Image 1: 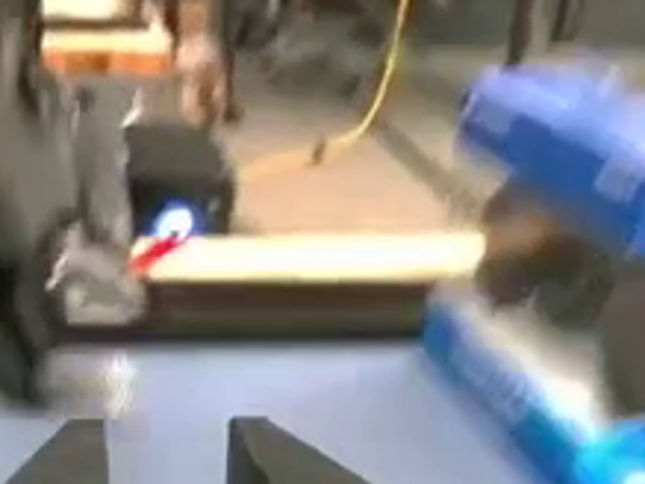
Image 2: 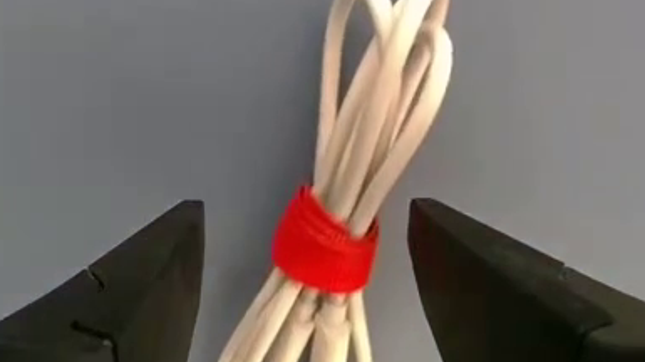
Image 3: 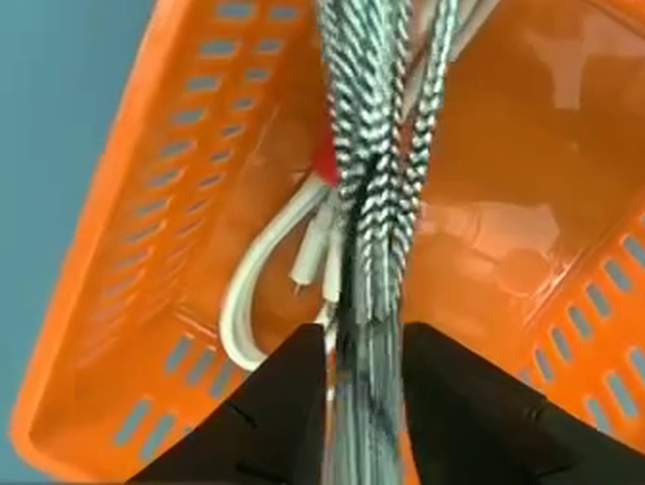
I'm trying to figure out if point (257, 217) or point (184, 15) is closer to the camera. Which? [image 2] point (184, 15)
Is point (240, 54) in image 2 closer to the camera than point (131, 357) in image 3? yes
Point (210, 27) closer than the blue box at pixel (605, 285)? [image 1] no
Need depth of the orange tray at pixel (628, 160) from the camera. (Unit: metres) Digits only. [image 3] 0.14
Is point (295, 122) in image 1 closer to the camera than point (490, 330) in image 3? no
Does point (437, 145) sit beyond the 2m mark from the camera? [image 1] yes
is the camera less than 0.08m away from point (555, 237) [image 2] no
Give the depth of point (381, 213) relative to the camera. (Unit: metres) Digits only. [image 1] 3.11
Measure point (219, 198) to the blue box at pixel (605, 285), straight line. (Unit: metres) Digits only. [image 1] 1.67
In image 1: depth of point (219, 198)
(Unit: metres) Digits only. 2.13
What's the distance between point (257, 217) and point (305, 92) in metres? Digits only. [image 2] 0.03
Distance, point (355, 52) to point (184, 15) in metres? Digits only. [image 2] 0.04
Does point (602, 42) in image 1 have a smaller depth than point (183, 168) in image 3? no
